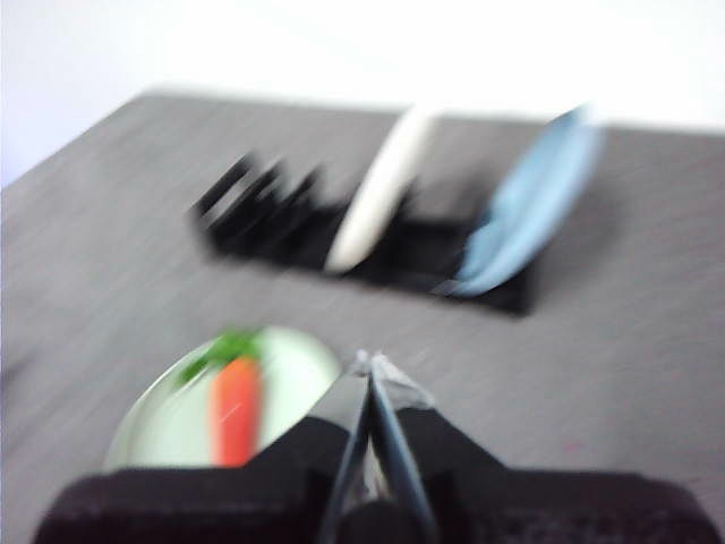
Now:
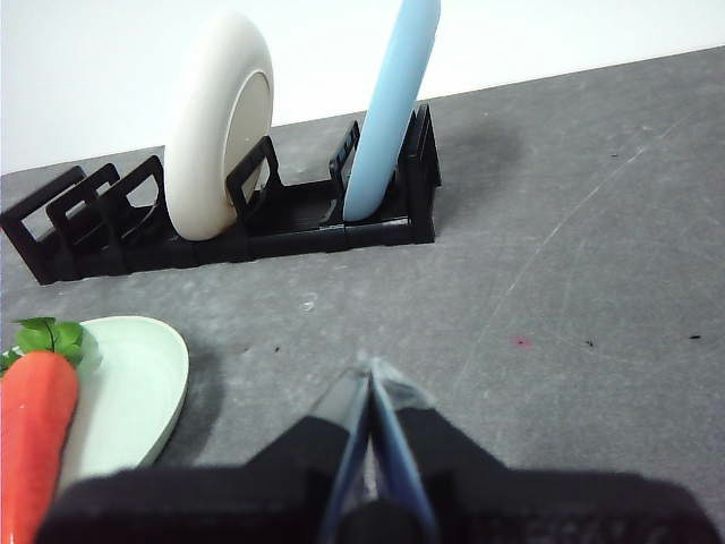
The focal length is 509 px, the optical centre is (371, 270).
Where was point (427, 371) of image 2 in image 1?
[504, 449]
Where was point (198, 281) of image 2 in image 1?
[336, 302]
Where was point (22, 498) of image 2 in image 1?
hidden
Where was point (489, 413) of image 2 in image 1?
hidden
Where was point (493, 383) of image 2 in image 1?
hidden
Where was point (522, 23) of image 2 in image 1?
[661, 81]
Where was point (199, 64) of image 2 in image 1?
[381, 171]
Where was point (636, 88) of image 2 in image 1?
out of view
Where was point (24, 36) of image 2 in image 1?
out of view
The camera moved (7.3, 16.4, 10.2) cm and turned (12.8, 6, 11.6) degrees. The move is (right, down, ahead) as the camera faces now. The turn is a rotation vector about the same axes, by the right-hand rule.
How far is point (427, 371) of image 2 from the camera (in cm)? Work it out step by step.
Same point in image 1: (504, 449)
Lens distortion: small
Corrected for the turn = (504, 449) rotated by (-12.8, -6, -11.6) degrees = (507, 553)
Shift in y = 553 − 371 = 182 px
Pixels from centre = 553 − 270 = 283 px
Depth = (focal length × move down − pixels from centre × move ahead) / shift = (509 × 16.4 − 283 × 10.2) / 182 = (8347.6 − 2886.6) / 182 = 5461 / 182 = 30.0 cm
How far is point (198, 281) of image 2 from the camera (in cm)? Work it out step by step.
Same point in image 1: (336, 302)
Lens distortion: small
Corrected for the turn = (336, 302) rotated by (-12.8, -6, -11.6) degrees = (299, 433)
Shift in y = 433 − 281 = 152 px
Pixels from centre = 433 − 270 = 163 px
Depth = (focal length × move down − pixels from centre × move ahead) / shift = (509 × 16.4 − 163 × 10.2) / 152 = (8347.6 − 1662.6) / 152 = 6685 / 152 = 44.0 cm
